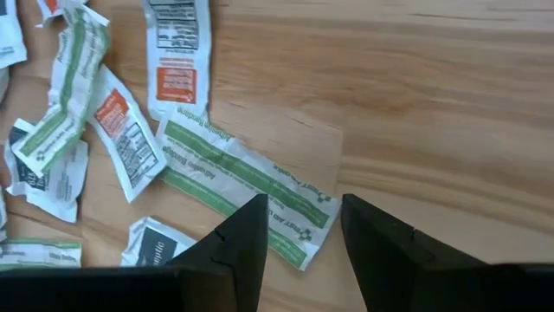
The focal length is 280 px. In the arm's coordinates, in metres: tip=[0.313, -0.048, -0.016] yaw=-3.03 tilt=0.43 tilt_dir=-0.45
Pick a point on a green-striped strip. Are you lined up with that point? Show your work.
Green-striped strip: at (228, 161)
Going straight down, the gripper lands at: (309, 204)
Error right in the image: about -0.030 m
Error up in the image: about 0.016 m
Image right, in the arm's axes = (cos(yaw), sin(yaw)) = (cos(-3.03), sin(-3.03)) = (-0.994, -0.111)
Image up, in the arm's axes = (-sin(yaw), cos(yaw)) = (0.111, -0.994)
Move = error right * image right + error up * image up = -0.030 * (-0.994, -0.111) + 0.016 * (0.111, -0.994) = (0.032, -0.013) m
Goal = tip + move = (0.313, -0.048) + (0.032, -0.013) = (0.345, -0.061) m
Length of the move = sqrt(0.032^2 + (-0.013)^2) = 0.035 m
Lined up (within 0.02 m)? 0.035 >= 0.02, so no
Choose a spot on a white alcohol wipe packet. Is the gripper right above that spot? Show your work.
White alcohol wipe packet: at (177, 17)
Going straight down, the gripper lands at: (309, 204)
Error right in the image: about -0.050 m
Error up in the image: about 0.072 m
Image right, in the arm's axes = (cos(yaw), sin(yaw)) = (cos(-3.03), sin(-3.03)) = (-0.994, -0.111)
Image up, in the arm's axes = (-sin(yaw), cos(yaw)) = (0.111, -0.994)
Move = error right * image right + error up * image up = -0.050 * (-0.994, -0.111) + 0.072 * (0.111, -0.994) = (0.058, -0.066) m
Goal = tip + move = (0.313, -0.048) + (0.058, -0.066) = (0.371, -0.114) m
Length of the move = sqrt(0.058^2 + (-0.066)^2) = 0.088 m
Lined up (within 0.02 m)? 0.088 >= 0.02, so no
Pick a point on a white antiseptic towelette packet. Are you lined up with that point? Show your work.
White antiseptic towelette packet: at (158, 243)
Going straight down, the gripper lands at: (309, 204)
Error right in the image: about -0.064 m
Error up in the image: about -0.021 m
Image right, in the arm's axes = (cos(yaw), sin(yaw)) = (cos(-3.03), sin(-3.03)) = (-0.994, -0.111)
Image up, in the arm's axes = (-sin(yaw), cos(yaw)) = (0.111, -0.994)
Move = error right * image right + error up * image up = -0.064 * (-0.994, -0.111) + (-0.021) * (0.111, -0.994) = (0.061, 0.028) m
Goal = tip + move = (0.313, -0.048) + (0.061, 0.028) = (0.374, -0.020) m
Length of the move = sqrt(0.061^2 + 0.028^2) = 0.067 m
Lined up (within 0.02 m)? 0.067 >= 0.02, so no
